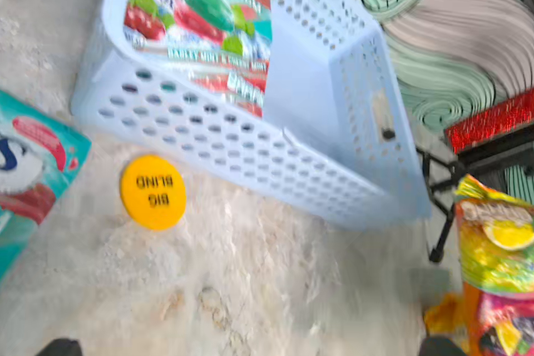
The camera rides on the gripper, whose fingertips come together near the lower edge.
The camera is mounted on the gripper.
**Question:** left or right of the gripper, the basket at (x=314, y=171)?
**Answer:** Looks like right.

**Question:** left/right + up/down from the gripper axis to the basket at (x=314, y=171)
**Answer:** Move the gripper 2.0in to the right and 2.5in down.

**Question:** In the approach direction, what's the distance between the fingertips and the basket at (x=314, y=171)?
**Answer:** 7.5in along the approach axis.

